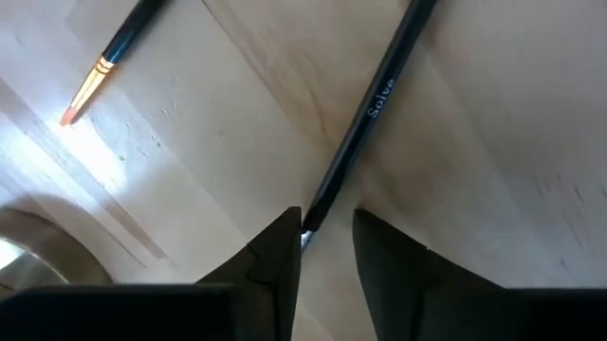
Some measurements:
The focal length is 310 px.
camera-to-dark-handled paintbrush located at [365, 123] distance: 0.09 metres
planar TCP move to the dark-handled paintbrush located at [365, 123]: Right 0.01 metres, up 0.04 metres
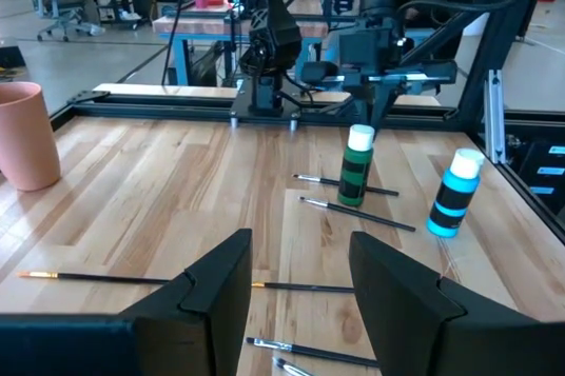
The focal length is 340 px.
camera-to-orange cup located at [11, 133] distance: 0.39 metres
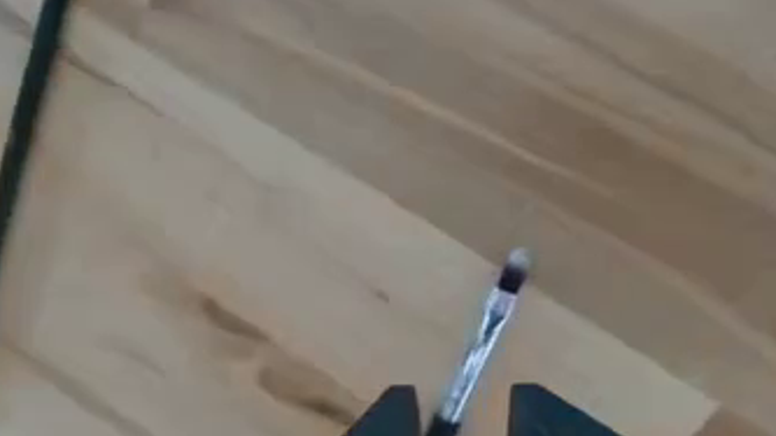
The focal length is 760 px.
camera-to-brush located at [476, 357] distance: 0.16 metres
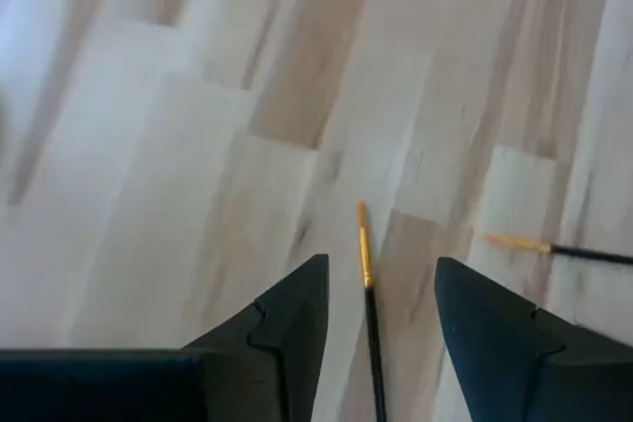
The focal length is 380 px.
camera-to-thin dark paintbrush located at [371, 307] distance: 0.19 metres
